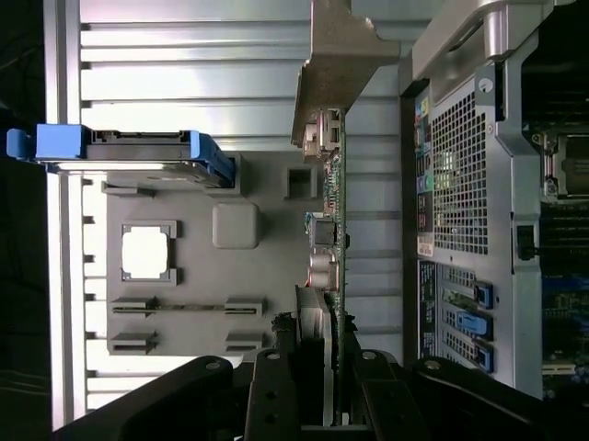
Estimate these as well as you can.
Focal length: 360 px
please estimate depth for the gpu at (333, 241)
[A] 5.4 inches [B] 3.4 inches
A
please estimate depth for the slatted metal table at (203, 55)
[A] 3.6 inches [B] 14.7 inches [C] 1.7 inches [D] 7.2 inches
B
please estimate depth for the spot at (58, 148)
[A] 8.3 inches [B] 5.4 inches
A
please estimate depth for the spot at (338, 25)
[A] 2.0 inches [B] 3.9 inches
B
